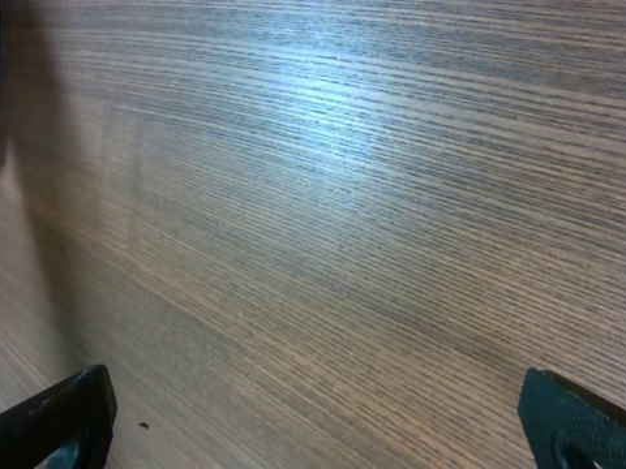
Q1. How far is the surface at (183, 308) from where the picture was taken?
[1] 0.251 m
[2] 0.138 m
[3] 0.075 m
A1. 1

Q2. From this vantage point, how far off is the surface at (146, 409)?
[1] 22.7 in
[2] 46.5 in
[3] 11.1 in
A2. 3

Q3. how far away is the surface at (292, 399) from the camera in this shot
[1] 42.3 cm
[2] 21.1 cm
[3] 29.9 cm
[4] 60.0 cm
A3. 2

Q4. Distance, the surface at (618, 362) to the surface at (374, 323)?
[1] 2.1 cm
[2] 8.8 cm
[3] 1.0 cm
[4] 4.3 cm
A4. 2

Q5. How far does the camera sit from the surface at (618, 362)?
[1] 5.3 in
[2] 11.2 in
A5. 1

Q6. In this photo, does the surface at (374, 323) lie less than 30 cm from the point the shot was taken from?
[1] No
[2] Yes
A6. 2

